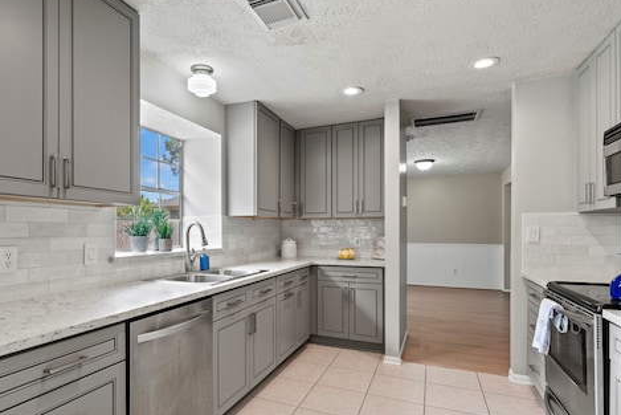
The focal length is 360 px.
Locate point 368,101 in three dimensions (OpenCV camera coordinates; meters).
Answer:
(0.52, -0.98, 3.51)

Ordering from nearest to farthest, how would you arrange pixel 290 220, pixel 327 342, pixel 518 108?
1. pixel 518 108
2. pixel 327 342
3. pixel 290 220

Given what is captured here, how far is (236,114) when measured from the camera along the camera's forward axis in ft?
11.2

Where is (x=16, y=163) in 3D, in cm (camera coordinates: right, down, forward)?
(-113, -17, 129)

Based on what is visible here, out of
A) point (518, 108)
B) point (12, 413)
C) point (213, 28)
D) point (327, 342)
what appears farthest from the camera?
point (327, 342)

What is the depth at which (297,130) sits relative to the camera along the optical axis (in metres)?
4.36

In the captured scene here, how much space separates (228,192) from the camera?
3.38 m

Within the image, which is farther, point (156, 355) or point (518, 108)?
point (518, 108)

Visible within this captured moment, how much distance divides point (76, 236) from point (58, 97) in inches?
30.4

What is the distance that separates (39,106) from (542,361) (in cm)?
325

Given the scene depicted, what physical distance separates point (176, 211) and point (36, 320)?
2.06 m

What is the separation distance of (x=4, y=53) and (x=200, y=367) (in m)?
1.68

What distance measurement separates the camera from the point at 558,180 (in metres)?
3.04

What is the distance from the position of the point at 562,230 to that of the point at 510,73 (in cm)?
127

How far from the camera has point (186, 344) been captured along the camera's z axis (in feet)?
5.88

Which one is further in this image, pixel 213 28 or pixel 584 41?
pixel 584 41

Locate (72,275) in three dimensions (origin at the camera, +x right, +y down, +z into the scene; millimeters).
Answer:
(-1298, 367, 1823)

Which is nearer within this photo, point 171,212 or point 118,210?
point 118,210

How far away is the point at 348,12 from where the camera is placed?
2.03m

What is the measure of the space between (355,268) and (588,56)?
2.37 m

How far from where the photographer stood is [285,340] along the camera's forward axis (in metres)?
3.13

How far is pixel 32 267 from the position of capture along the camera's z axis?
5.31 feet

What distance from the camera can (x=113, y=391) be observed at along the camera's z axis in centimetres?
135
